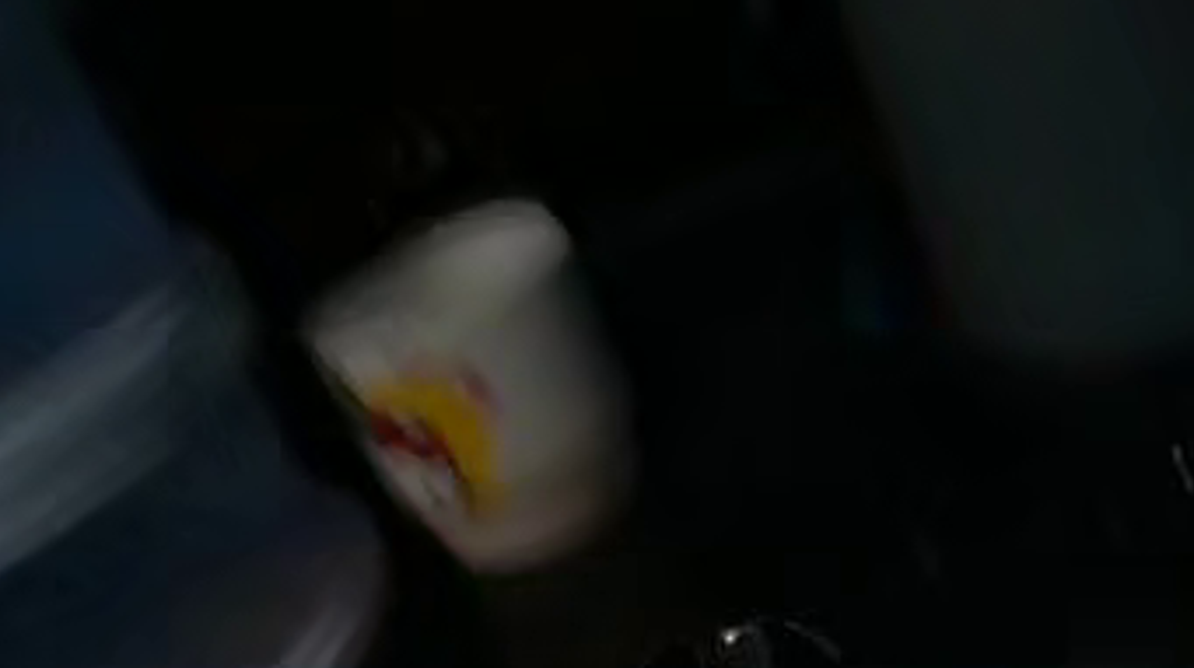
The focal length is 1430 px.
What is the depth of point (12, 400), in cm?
34.5
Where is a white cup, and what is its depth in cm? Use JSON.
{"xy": [463, 354], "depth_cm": 40.3}
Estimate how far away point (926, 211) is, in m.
0.412
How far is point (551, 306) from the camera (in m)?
0.408
